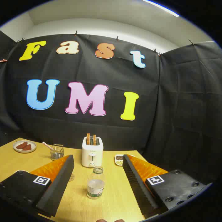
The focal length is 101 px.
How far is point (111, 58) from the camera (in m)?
0.84
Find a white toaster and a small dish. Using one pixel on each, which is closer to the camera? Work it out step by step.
White toaster: pixel (92, 151), depth ≈ 50.3 cm
Small dish: pixel (119, 159), depth ≈ 62.0 cm
Comparison: 50.3 < 62.0
Answer: white toaster
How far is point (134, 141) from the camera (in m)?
0.92
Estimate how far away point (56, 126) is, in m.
0.79
